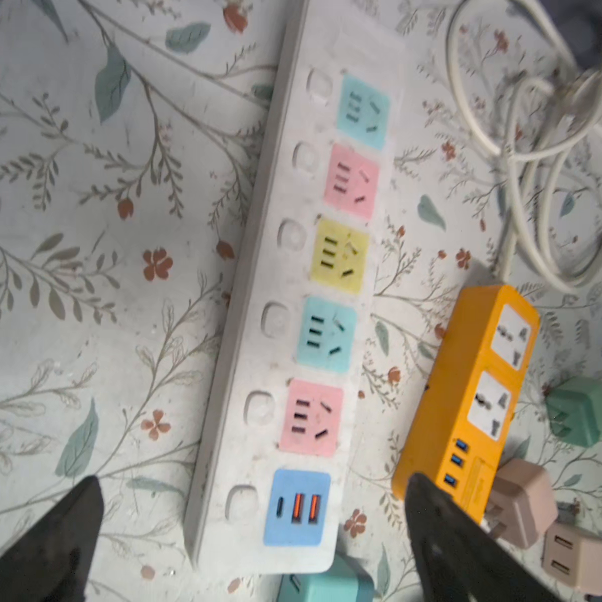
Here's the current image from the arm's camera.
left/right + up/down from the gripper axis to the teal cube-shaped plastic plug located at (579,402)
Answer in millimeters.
Right: 269mm and down: 107mm

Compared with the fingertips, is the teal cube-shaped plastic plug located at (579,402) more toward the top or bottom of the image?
Top

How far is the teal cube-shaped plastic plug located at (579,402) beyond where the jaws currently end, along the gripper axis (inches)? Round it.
6in

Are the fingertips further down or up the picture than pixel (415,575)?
Up

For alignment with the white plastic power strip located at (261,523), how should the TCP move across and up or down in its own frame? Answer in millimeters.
Right: 4mm and down: 79mm

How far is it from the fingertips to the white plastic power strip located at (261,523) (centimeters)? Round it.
9cm

